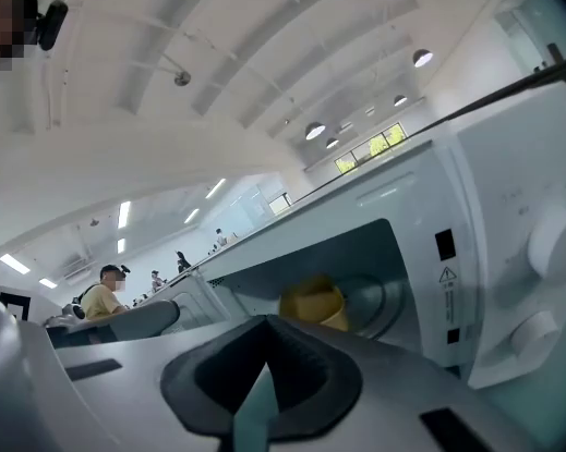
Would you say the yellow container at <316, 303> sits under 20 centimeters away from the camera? No.
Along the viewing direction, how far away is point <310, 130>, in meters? 3.474 meters.
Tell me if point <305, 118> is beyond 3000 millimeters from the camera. Yes.
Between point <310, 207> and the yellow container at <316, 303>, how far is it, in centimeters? 28.8 centimeters.
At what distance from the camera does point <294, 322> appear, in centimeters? 9.1 centimeters.
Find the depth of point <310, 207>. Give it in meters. 0.127 meters.
